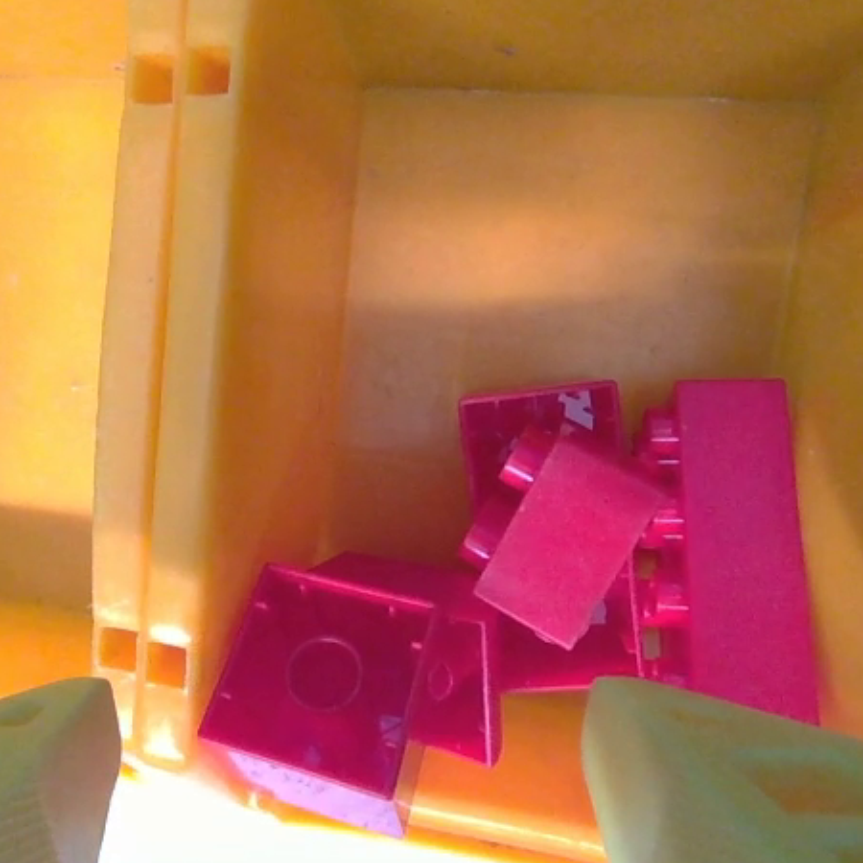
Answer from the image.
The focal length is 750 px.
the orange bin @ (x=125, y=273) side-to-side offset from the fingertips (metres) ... left: 0.034
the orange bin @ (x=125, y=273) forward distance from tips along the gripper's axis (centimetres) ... 4.4
